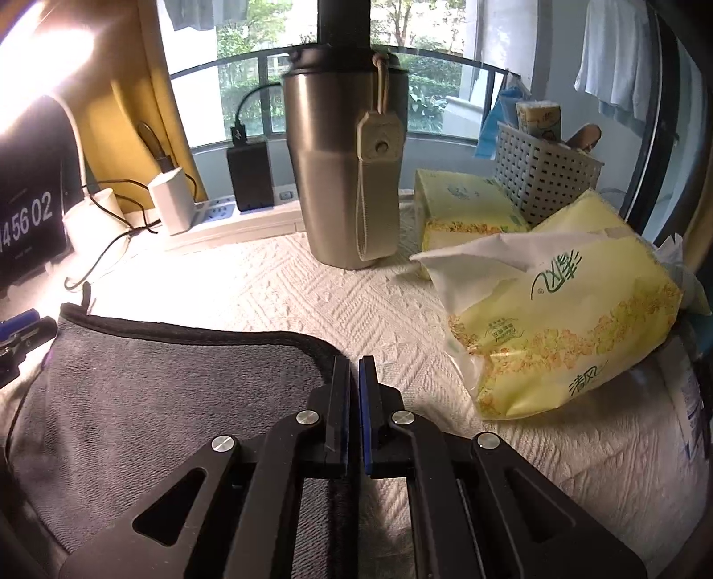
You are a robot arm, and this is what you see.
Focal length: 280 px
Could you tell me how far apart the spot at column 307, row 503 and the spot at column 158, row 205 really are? About 26.5 centimetres.
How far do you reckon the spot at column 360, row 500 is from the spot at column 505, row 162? About 31.7 centimetres.
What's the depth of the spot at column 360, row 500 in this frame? About 10.3 centimetres.
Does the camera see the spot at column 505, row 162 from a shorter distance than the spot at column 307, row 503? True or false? False.
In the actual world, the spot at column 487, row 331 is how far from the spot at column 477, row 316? About 1.0 centimetres.
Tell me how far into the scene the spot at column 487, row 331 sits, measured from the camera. About 12.4 centimetres.
